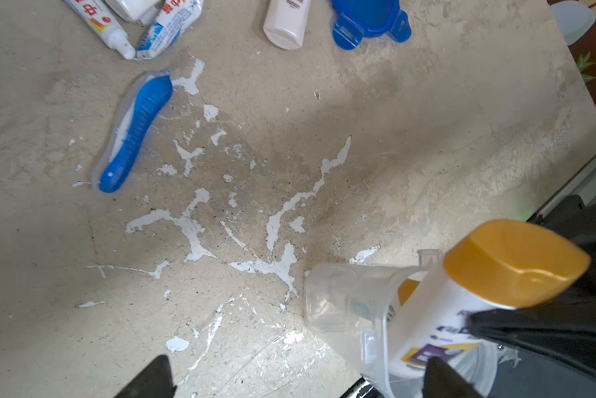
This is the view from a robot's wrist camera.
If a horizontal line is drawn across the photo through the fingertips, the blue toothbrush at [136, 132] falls above it.
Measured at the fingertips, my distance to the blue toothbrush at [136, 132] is 221 mm.
